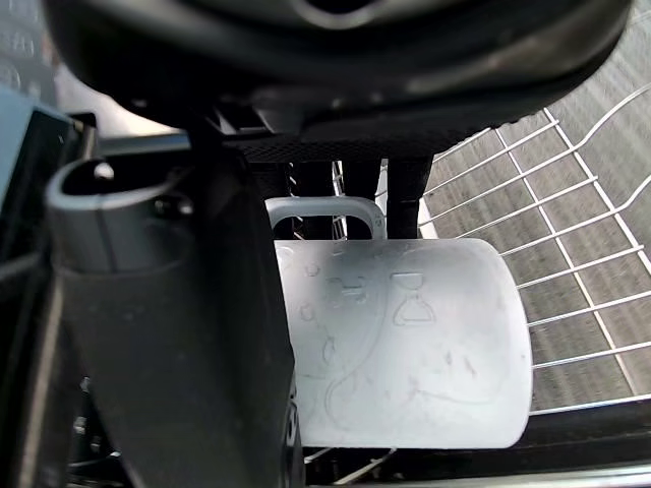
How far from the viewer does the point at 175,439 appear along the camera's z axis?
49mm

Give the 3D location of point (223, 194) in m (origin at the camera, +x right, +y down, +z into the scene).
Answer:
(-0.018, -0.009, 0.051)

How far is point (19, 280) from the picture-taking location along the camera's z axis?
0.383 ft

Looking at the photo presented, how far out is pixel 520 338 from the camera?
3.26 inches

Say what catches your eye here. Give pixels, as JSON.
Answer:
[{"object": "white cup", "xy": [407, 347]}, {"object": "dishwasher rack", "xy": [581, 306]}]

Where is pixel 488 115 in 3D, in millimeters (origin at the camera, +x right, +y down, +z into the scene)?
(27, -22, 52)

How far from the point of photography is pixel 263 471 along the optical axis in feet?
0.194

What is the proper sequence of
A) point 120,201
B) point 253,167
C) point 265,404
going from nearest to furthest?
point 120,201
point 265,404
point 253,167

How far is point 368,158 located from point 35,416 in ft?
0.476

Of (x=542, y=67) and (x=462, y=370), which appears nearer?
(x=542, y=67)

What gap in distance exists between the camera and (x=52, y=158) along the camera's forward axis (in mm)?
144

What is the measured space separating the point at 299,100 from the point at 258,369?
49mm

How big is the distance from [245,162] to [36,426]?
12.7 cm

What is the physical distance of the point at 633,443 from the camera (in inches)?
5.46

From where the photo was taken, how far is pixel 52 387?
113 millimetres

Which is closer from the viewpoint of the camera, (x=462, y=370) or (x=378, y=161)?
(x=462, y=370)

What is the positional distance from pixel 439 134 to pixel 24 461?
165 millimetres

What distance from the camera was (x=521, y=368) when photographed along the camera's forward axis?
0.262 ft
